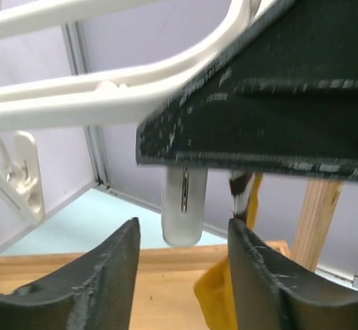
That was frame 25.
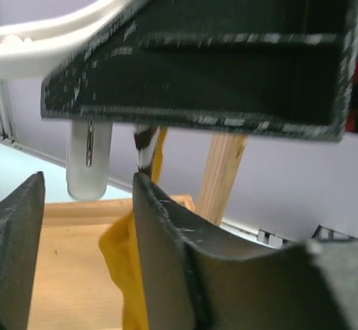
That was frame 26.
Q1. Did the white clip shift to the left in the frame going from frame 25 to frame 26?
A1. Yes

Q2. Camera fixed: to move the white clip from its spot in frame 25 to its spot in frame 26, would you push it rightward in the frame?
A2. No

